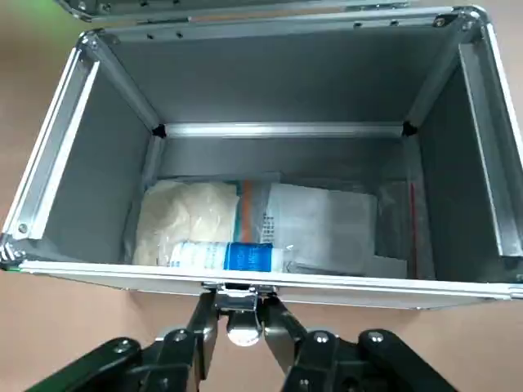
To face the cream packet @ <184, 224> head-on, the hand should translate 0.06 metres to the left and 0.02 metres up.
